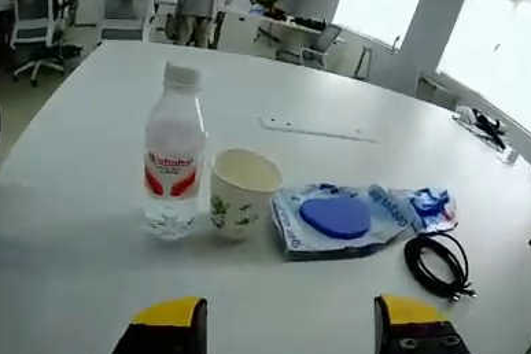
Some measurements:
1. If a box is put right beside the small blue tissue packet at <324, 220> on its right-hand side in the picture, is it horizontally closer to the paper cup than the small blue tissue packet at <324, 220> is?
no
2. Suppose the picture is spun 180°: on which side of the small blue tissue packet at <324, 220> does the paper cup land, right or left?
right
